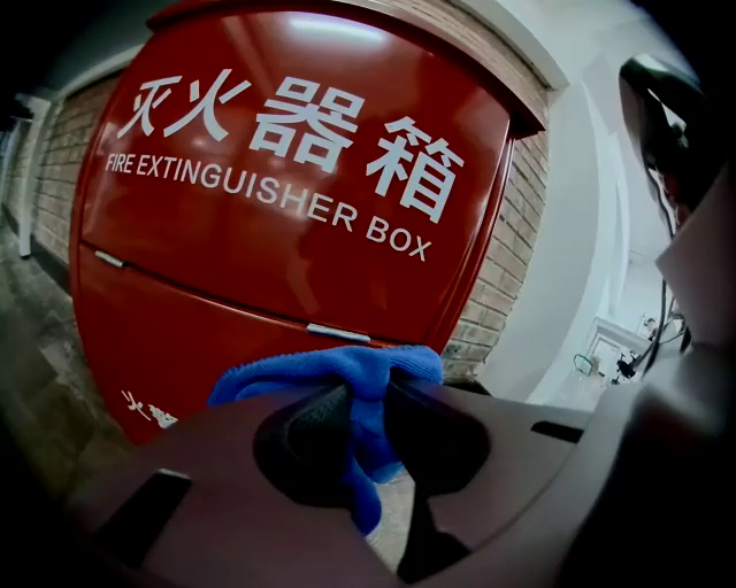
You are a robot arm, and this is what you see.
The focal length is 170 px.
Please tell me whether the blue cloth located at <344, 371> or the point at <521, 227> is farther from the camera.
the point at <521, 227>
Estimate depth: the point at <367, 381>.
86mm
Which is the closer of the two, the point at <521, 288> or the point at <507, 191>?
the point at <507, 191>
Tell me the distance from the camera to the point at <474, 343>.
473mm
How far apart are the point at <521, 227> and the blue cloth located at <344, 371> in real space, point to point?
615mm
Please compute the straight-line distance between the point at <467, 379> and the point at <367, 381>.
604mm
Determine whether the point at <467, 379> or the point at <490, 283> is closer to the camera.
the point at <490, 283>
